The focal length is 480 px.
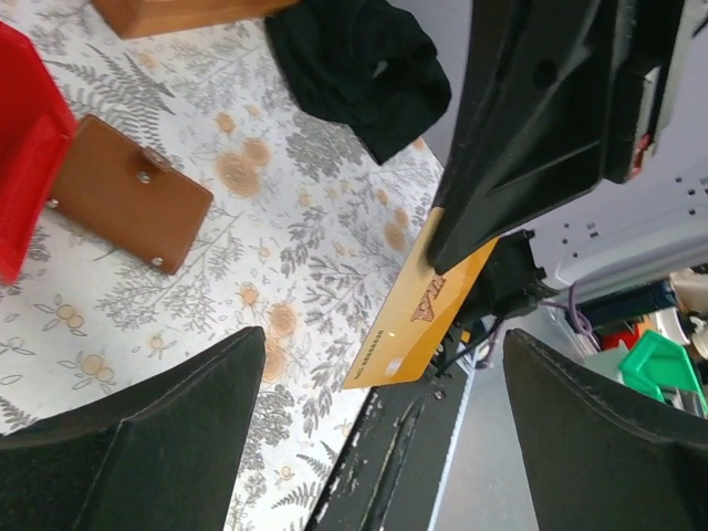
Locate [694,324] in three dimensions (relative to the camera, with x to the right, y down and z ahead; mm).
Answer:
(950, 165, 1246)

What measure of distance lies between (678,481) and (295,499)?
0.363 metres

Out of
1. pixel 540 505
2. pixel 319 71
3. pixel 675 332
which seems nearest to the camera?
pixel 540 505

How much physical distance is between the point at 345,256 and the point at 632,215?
11.45 inches

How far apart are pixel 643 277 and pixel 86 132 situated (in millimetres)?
727

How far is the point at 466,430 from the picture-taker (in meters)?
0.552

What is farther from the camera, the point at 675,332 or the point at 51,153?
the point at 675,332

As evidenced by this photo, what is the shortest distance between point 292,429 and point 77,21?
1.214 ft

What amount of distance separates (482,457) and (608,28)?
51.9 centimetres

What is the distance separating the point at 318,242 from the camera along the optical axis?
0.497m

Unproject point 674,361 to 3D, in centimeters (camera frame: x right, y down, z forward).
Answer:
(58.3, 17.4, 81.5)

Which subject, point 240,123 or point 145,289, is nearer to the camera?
point 145,289

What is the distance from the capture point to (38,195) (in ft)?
0.961

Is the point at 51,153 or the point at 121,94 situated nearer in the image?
the point at 51,153

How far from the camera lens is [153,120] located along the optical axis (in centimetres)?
41.2

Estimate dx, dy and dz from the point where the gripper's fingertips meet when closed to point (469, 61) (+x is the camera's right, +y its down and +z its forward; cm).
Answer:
(3.2, -9.4, 2.0)

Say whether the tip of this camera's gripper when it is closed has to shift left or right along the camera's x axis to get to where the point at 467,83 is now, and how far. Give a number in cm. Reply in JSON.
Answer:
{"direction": "right", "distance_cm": 3.2}

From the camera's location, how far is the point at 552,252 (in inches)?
19.14

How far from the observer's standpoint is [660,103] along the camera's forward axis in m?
0.162

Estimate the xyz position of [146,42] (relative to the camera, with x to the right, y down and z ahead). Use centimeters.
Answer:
(-18.3, -19.8, 43.6)

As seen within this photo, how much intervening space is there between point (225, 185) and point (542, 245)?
12.85 inches

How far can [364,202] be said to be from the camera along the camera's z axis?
0.580 meters

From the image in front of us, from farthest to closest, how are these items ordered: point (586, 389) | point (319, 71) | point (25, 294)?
point (319, 71)
point (25, 294)
point (586, 389)

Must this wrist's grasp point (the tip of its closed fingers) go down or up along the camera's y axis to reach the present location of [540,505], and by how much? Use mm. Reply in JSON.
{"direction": "down", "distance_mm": 36}

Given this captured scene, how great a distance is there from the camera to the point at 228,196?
0.437 m

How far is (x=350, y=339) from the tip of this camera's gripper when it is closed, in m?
0.334

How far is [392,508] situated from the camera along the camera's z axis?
0.428 m
